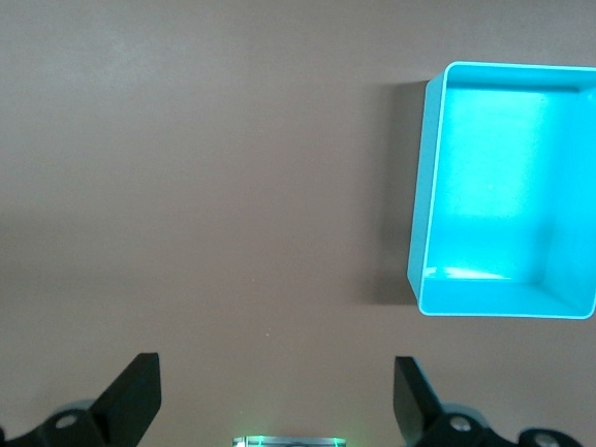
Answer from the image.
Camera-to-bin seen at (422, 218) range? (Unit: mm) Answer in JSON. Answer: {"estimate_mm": 555}
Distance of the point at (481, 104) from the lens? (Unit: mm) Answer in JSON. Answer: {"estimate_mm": 565}
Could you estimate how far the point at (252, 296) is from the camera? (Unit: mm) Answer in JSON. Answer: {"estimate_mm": 643}
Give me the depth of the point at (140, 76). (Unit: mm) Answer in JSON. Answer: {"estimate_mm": 559}
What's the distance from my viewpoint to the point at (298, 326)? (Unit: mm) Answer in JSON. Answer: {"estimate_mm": 656}
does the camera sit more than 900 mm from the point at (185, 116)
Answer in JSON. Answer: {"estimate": false}
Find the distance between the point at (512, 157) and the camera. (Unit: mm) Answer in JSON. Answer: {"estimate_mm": 583}
